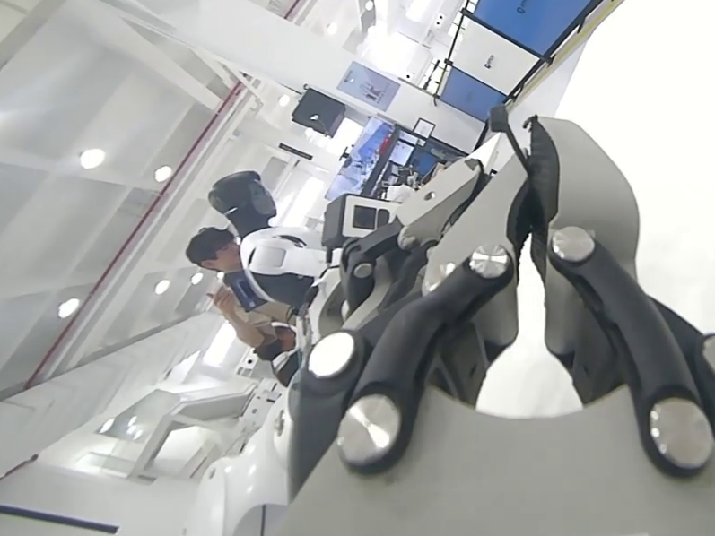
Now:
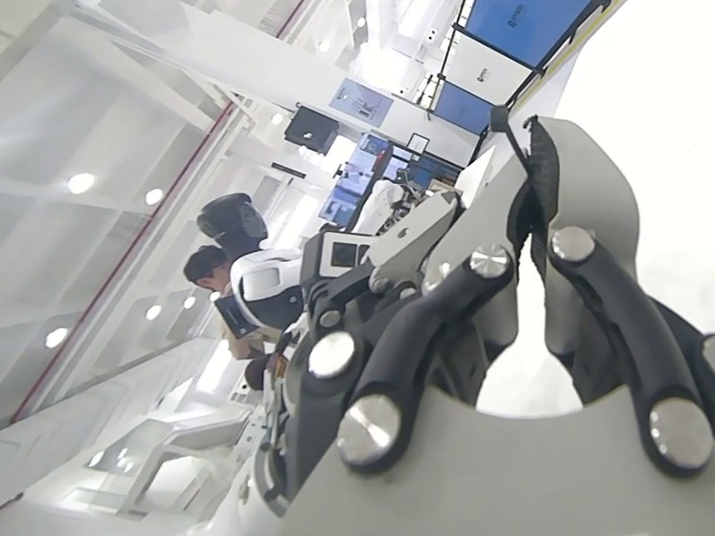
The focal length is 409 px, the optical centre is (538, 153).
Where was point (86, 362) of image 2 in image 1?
[97, 332]
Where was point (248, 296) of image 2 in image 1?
[257, 270]
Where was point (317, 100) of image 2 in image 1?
[324, 83]
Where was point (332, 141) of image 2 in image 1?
[339, 123]
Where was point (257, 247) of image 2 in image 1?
[266, 224]
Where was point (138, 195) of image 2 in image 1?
[148, 172]
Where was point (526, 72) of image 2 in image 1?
[533, 59]
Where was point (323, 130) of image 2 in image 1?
[330, 112]
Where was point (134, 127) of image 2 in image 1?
[144, 104]
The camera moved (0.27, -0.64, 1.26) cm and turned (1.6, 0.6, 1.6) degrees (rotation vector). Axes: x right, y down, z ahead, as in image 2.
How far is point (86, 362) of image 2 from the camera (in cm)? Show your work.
Same point in image 1: (97, 332)
Lens distortion: too large to triangulate
Depth ≈ 472.3 cm
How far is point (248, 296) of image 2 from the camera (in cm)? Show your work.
Same point in image 1: (257, 270)
Lens distortion: too large to triangulate
Depth ≈ 135.8 cm
